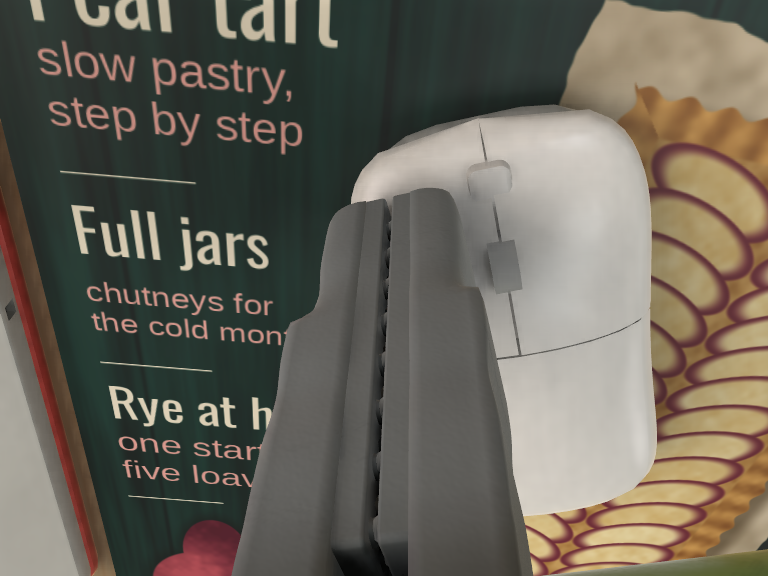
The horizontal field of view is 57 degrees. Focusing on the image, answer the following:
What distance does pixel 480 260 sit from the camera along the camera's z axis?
5.15 inches

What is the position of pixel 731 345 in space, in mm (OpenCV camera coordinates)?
(82, 14, 166)

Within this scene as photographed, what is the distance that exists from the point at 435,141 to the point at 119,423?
4.70 inches

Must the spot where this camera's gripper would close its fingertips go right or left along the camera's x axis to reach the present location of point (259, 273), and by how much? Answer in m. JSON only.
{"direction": "left", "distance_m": 0.032}

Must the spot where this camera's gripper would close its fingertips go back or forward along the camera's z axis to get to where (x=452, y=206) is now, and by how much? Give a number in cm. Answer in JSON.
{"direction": "back", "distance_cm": 2.8}

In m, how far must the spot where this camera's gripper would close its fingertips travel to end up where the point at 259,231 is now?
0.03

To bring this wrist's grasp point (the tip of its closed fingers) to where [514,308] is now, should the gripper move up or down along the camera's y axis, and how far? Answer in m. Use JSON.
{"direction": "down", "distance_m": 0.023}

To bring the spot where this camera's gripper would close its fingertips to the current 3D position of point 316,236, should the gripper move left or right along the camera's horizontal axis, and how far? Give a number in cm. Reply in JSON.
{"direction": "left", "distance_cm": 1.9}

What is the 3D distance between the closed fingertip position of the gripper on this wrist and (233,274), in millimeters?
44

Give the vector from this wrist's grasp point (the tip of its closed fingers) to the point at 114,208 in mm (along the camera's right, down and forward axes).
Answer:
(-62, 2, 5)

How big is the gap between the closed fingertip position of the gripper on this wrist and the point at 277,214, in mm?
27

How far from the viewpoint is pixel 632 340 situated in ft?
0.46

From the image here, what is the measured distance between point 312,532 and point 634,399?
0.10m

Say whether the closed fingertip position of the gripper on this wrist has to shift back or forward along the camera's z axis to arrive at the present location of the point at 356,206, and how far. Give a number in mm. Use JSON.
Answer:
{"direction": "back", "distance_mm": 23}

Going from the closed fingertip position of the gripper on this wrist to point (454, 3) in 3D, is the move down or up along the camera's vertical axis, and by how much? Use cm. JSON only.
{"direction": "up", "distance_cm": 3.1}

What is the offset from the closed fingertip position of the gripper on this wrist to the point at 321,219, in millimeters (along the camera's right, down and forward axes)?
(-18, 4, 5)

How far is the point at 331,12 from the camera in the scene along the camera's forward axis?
0.410 ft

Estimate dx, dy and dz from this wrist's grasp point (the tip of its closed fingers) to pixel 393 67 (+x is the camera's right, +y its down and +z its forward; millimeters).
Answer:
(-2, -22, -15)

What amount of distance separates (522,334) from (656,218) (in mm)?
39

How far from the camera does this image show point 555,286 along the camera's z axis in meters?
0.13
